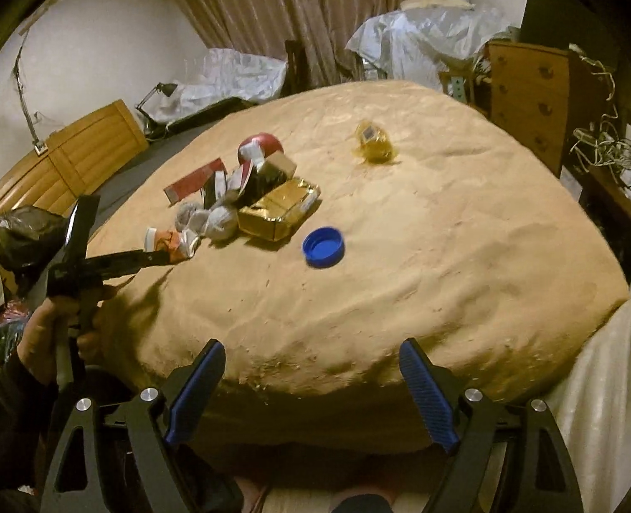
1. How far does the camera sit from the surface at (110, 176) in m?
1.258 m
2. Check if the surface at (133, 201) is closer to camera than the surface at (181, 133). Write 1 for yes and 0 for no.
1
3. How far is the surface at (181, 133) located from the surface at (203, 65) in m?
1.000 m
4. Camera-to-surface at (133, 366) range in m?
0.233 m
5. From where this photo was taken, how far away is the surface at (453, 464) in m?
0.042 m
